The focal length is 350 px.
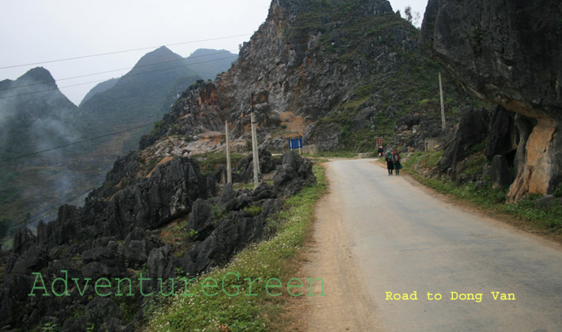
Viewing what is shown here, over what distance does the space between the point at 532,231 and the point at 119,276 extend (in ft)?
43.1

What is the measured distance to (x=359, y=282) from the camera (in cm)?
564

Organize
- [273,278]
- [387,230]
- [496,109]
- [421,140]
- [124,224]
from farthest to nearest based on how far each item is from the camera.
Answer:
[421,140] → [124,224] → [496,109] → [387,230] → [273,278]

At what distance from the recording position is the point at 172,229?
23.2m

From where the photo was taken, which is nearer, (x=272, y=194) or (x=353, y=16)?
(x=272, y=194)

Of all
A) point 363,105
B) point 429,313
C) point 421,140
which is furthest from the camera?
point 363,105

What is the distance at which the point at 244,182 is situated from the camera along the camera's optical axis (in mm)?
30656

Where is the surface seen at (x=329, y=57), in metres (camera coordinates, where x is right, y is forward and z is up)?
(9.68, 69.31, 21.46)

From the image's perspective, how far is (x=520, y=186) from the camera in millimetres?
9992

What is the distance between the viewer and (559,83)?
848 centimetres

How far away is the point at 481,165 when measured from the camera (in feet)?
43.9

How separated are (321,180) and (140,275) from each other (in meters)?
10.9

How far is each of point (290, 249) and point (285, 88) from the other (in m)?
67.2

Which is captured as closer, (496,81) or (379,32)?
(496,81)

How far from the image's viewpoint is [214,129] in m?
79.7

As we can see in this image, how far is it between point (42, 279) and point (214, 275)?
1217 cm

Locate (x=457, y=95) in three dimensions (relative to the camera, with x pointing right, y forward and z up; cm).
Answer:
(2447, 4856, 973)

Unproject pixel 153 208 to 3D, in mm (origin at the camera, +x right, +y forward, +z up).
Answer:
(-9222, 25406, -3115)

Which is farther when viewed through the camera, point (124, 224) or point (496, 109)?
point (124, 224)

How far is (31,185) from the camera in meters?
73.9

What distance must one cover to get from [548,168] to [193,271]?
10.0 meters

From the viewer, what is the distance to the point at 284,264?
653cm

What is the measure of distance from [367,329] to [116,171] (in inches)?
2753
